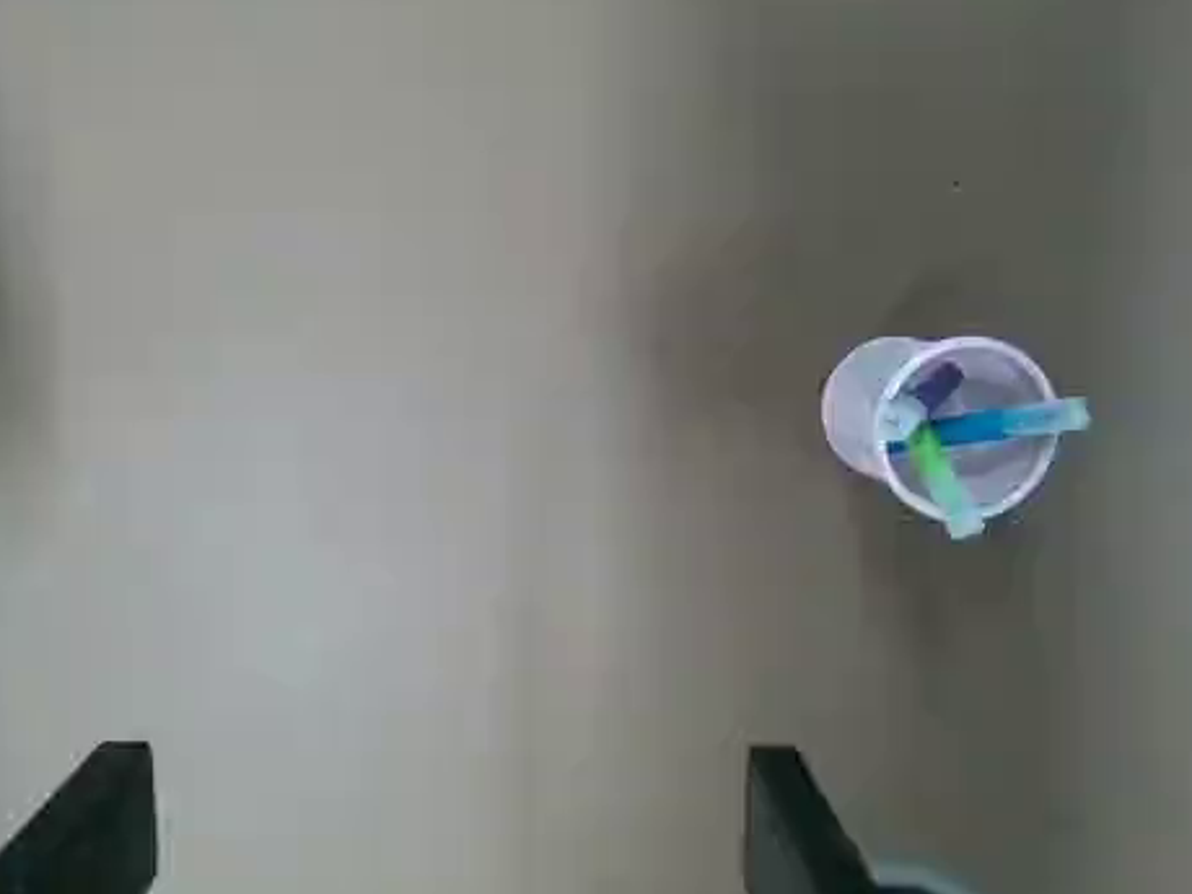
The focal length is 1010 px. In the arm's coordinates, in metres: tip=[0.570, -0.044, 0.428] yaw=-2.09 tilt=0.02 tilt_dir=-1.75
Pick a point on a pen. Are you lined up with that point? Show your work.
Pen: pixel (985, 423)
Where the gripper would land: (493, 433)
Offset right in the image ≈ 0.246 m
Offset up in the image ≈ 0.014 m
Image right, in the arm's axes = (cos(yaw), sin(yaw)) = (cos(-2.09), sin(-2.09)) = (-0.496, -0.868)
Image up, in the arm's axes = (-sin(yaw), cos(yaw)) = (0.868, -0.496)
Move = offset right × image right + offset up × image up = 0.246 × (-0.496, -0.868) + 0.014 × (0.868, -0.496) = (-0.110, -0.220) m
Target = tip + move = (0.570, -0.044) + (-0.110, -0.220) = (0.460, -0.264) m
Length of the move = √((-0.110)² + (-0.220)²) = 0.246 m
Lined up (within 0.02 m)? 0.246 ≥ 0.02, so no
